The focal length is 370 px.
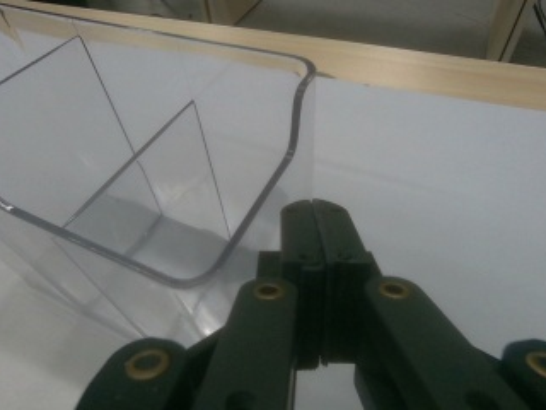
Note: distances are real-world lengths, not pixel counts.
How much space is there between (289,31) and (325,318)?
1.88 m

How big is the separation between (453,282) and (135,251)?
0.488 ft

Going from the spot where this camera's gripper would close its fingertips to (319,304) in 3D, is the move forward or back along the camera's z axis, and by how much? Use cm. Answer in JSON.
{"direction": "back", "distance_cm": 4.0}

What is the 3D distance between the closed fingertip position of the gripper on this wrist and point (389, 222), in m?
0.09

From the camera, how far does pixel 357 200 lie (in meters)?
0.20

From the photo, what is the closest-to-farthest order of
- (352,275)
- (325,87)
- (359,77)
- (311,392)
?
(352,275), (311,392), (325,87), (359,77)

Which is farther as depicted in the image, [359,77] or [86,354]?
[359,77]

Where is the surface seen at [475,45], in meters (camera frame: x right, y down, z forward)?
(0.889, -0.702, 1.610)

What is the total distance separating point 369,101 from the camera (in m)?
0.25

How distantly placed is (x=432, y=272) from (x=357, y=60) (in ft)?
0.74

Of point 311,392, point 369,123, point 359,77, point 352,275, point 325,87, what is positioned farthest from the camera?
point 359,77

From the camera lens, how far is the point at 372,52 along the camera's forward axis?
335mm

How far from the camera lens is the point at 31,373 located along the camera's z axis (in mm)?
149

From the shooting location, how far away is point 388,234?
18.1cm

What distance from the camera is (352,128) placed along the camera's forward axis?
0.23 meters

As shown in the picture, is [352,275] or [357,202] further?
[357,202]

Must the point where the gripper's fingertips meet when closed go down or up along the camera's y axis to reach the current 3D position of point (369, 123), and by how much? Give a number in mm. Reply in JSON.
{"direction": "up", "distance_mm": 61}

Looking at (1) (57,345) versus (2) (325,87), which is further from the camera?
(2) (325,87)

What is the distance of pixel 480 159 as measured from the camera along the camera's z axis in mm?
210

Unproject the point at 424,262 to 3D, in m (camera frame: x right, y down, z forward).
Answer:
(0.070, 0.026, 0.170)

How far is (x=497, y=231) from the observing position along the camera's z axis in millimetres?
178

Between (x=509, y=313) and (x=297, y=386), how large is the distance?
0.09 meters

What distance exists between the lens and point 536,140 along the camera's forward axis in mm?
217

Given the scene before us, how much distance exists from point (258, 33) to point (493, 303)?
1.068 ft

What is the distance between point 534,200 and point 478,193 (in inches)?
1.08

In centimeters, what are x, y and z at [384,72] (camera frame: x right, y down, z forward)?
(9.5, -11.3, 31.3)

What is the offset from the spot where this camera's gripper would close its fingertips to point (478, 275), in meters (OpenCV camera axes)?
(0.082, 0.023, 0.052)
